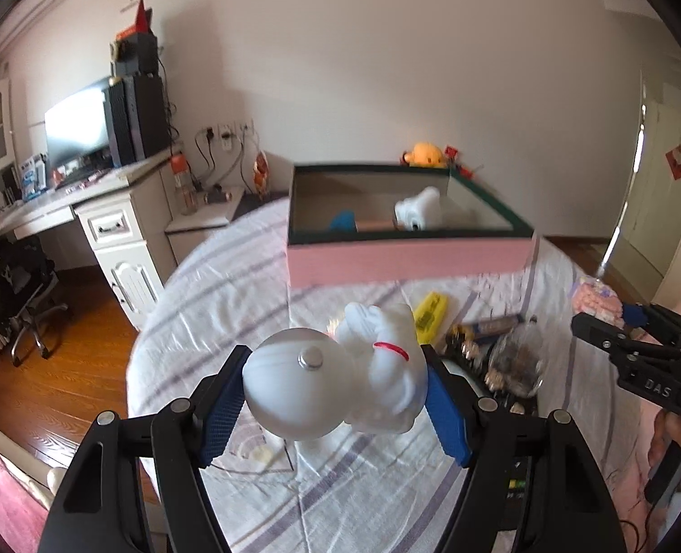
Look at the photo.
How far does the camera sit from point 473,124?
Options: 1240 millimetres | 616 millimetres
Answer: 1240 millimetres
Range to point 167,129?
Options: 4667 millimetres | 2127 millimetres | 10242 millimetres | 969 millimetres
Answer: 969 millimetres
From the camera, how far is point 346,77?
Options: 359 millimetres | 1049 millimetres | 614 millimetres
Answer: 1049 millimetres
What's the range from the camera to point 490,157?
Options: 2752 millimetres | 1368 millimetres
Answer: 1368 millimetres
distance camera point 332,72
Options: 636 millimetres | 1027 millimetres
Answer: 1027 millimetres
Which has the larger depth value, point 246,168 or point 222,75?
Options: point 222,75 | point 246,168
Answer: point 246,168
How far are point 490,157 and point 246,168 from each other?
Options: 1362 millimetres | 2930 millimetres
Answer: 1362 millimetres
